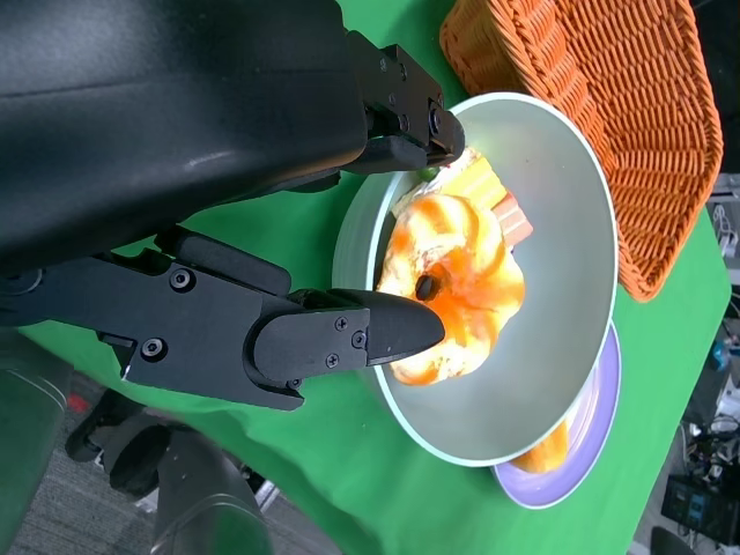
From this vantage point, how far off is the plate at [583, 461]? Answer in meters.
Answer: 0.447 meters
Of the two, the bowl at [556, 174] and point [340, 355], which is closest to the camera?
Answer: Point [340, 355]
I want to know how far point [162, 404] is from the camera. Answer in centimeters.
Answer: 24.2 centimeters
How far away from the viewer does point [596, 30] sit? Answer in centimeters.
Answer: 38.0 centimeters
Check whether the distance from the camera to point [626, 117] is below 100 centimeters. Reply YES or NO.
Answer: YES
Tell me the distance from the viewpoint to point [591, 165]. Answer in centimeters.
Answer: 27.7 centimeters
